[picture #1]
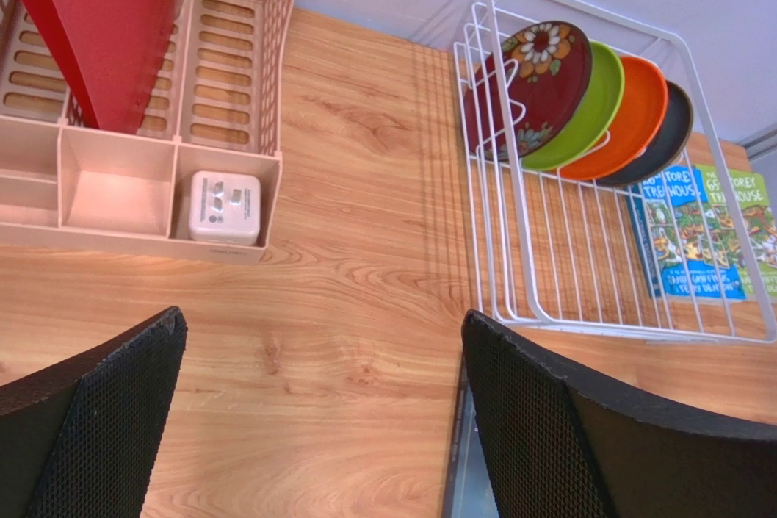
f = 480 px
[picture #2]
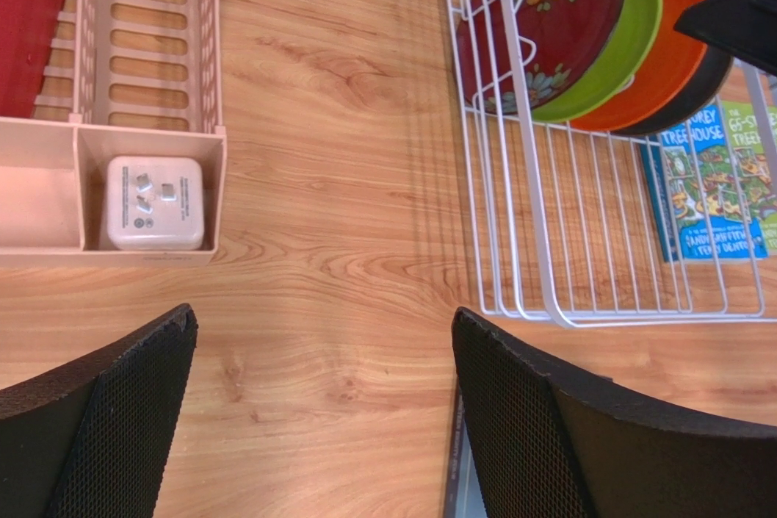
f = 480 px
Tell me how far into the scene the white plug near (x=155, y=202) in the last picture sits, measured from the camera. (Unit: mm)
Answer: 293
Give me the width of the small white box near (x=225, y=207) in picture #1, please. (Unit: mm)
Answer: 56
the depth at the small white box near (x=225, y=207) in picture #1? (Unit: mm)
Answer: 389
